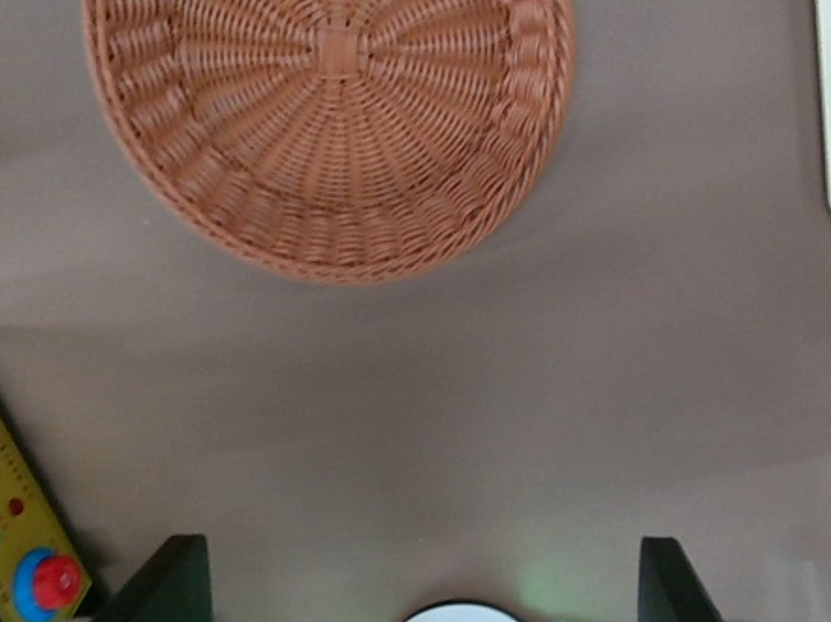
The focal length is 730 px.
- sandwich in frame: no
